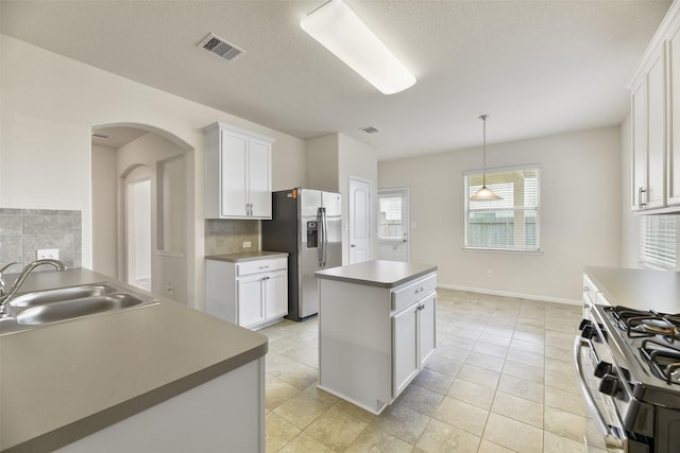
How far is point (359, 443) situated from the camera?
1694mm

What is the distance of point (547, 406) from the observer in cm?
203

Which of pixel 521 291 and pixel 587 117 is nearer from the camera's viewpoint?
pixel 587 117

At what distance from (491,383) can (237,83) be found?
11.8ft

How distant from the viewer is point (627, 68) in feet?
8.73

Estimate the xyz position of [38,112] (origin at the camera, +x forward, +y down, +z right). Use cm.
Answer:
(233, -91, -242)

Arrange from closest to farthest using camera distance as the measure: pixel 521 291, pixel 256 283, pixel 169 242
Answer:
pixel 256 283 < pixel 169 242 < pixel 521 291

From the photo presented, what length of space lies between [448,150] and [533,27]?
353 centimetres

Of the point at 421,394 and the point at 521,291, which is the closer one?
the point at 421,394

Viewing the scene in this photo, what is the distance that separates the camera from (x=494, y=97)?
3.24 meters

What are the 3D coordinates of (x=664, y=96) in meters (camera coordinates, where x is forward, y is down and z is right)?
(1.69, -0.76, 1.89)

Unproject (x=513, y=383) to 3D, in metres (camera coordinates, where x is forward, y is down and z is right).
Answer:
(2.34, 1.27, 1.40)

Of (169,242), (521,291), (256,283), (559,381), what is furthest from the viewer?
(521,291)

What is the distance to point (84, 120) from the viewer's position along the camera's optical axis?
8.40ft

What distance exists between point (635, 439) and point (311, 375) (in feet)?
6.91

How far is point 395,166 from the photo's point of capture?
6.41 m

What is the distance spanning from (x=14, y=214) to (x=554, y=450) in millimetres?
3948

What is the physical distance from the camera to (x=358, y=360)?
80.0 inches

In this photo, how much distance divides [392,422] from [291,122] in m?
3.64

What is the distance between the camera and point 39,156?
233cm

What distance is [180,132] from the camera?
3.25 m

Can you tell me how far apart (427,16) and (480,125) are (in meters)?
2.60

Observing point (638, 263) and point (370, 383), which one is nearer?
point (370, 383)
